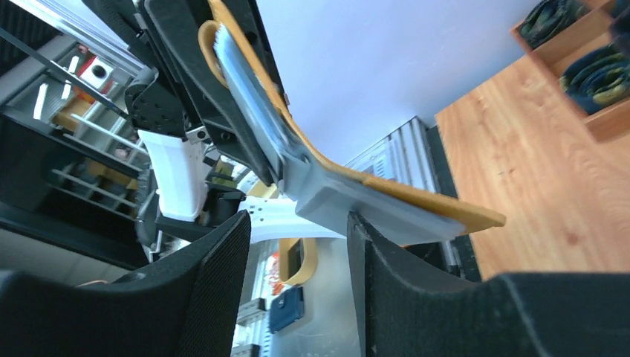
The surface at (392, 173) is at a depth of 0.684 m.
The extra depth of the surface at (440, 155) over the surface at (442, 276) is 0.544 m.
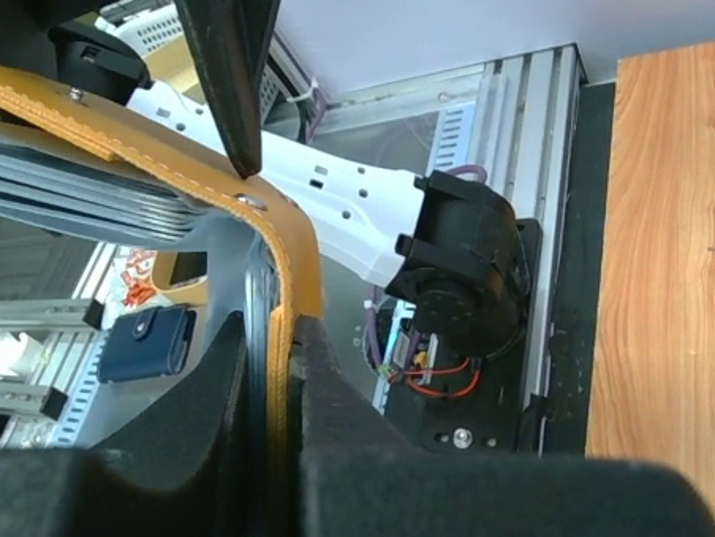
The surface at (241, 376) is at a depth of 0.106 m.
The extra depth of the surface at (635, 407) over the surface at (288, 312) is 0.342 m.
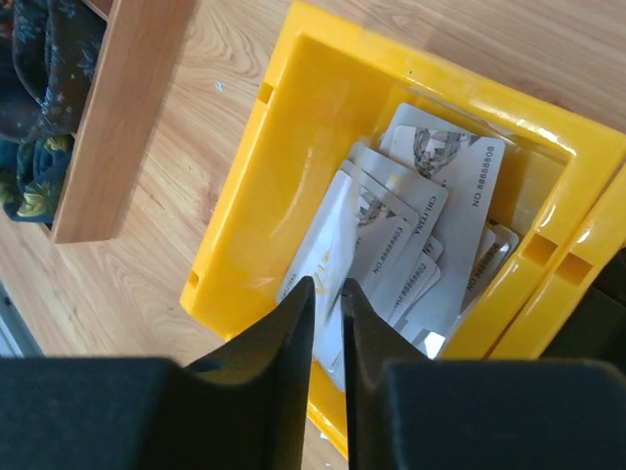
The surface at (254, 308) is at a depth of 0.232 m.
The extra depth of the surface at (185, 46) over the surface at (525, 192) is 0.135 m.
